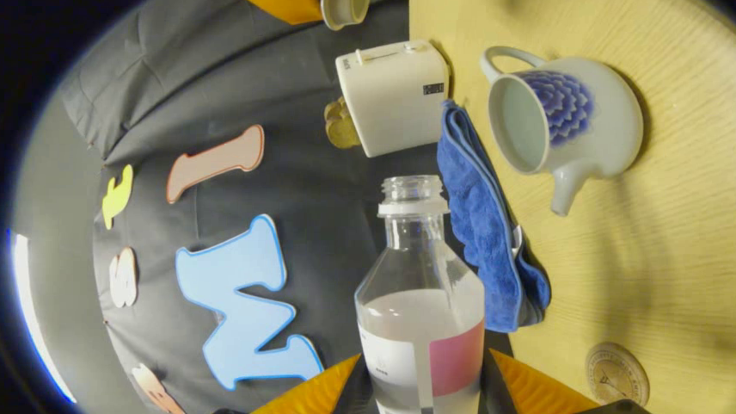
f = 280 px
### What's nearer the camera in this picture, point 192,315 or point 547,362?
point 547,362

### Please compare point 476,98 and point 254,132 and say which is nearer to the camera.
point 476,98

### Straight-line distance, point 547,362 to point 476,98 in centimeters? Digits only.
43.2

